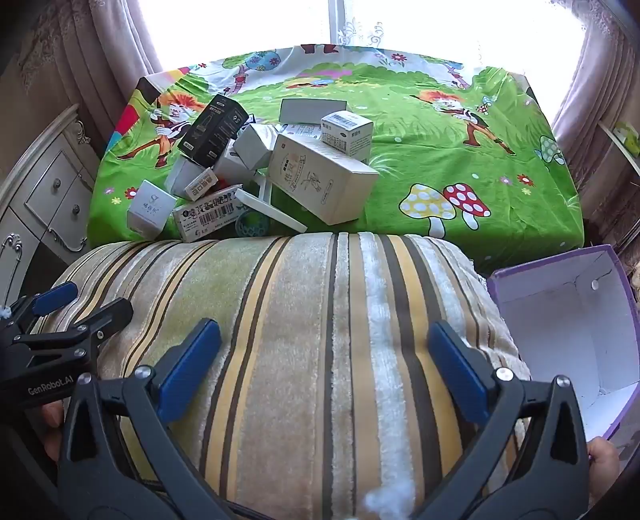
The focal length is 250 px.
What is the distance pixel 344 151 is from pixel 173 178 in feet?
0.650

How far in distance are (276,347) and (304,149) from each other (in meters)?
0.166

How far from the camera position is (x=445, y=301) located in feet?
0.382

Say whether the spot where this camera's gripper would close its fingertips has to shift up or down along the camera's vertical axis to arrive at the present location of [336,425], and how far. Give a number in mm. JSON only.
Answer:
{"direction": "down", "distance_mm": 30}

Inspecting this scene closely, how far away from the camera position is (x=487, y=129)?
35.6 centimetres

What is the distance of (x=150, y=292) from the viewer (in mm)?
134

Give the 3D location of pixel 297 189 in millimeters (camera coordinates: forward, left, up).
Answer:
(221, 24, 54)

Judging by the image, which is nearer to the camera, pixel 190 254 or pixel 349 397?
pixel 349 397

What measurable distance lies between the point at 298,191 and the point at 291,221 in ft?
0.118

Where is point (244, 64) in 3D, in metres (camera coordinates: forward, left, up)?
(0.522, 0.224, 0.517)

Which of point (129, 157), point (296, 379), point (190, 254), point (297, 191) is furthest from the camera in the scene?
point (129, 157)

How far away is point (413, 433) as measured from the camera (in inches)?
2.69

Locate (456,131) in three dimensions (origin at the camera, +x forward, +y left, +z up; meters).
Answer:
(0.340, -0.224, 0.198)

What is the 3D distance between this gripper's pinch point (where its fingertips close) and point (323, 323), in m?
0.019

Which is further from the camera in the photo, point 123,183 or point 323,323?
point 123,183

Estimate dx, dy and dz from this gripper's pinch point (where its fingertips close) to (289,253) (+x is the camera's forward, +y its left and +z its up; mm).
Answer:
(24, 23, 34)

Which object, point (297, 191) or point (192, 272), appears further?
point (297, 191)

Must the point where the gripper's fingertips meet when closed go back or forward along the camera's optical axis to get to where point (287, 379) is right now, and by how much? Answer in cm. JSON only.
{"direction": "back", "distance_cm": 3.8}

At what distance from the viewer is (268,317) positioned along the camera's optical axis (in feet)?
0.376

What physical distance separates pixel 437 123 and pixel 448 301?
0.365 meters

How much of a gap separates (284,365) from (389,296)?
0.061 m

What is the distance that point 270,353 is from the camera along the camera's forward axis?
0.333 ft

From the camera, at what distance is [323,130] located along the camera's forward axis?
0.778ft

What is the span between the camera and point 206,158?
9.82 inches

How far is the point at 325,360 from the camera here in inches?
3.82

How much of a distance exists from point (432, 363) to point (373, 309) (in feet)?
0.128

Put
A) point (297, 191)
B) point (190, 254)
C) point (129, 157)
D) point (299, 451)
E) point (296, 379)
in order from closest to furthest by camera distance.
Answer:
point (299, 451) < point (296, 379) < point (190, 254) < point (297, 191) < point (129, 157)
